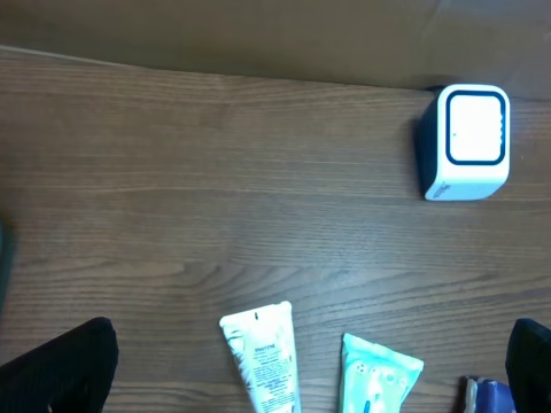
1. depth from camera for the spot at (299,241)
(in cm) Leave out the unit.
44.2
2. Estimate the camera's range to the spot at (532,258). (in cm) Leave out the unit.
44.8
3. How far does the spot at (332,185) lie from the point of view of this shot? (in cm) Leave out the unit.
46.5
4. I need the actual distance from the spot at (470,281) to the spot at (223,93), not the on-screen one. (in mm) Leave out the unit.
394
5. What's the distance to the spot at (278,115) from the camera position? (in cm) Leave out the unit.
49.2
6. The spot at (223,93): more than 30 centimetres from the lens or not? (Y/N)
Y
